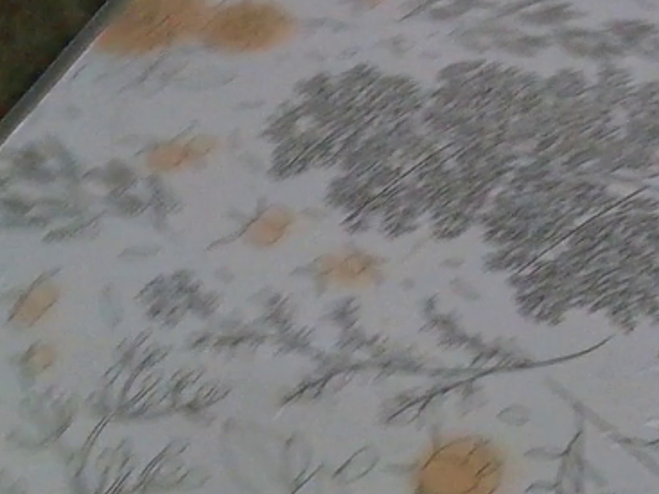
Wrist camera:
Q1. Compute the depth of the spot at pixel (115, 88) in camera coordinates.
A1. Close to 26.6 cm.

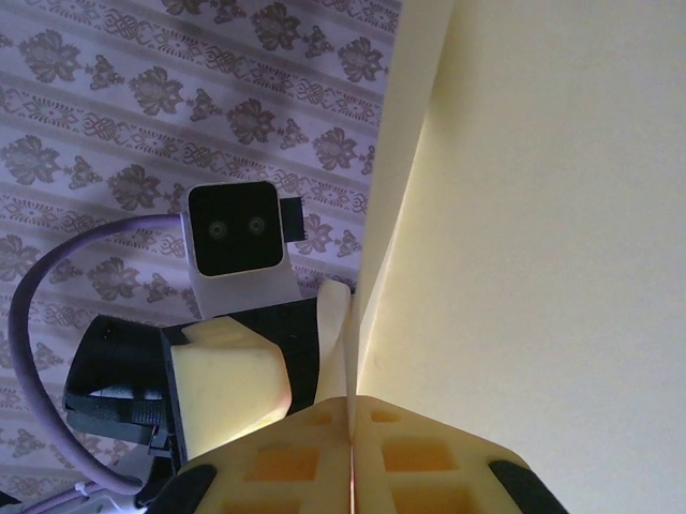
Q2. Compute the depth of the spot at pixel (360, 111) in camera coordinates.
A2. Close to 66.6 cm.

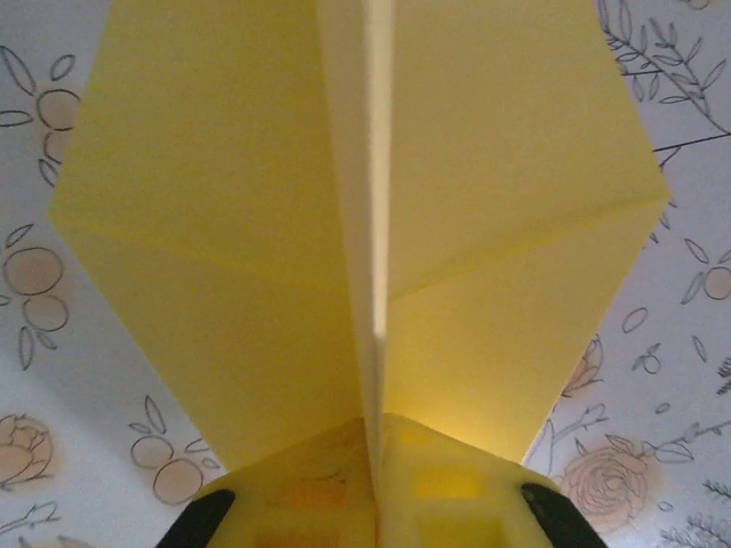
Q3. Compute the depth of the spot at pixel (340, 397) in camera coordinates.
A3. Close to 9.4 cm.

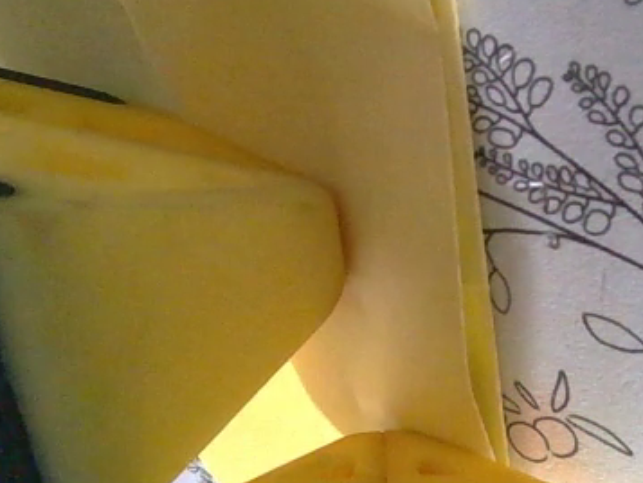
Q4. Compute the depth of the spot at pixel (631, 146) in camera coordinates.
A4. Close to 5.8 cm.

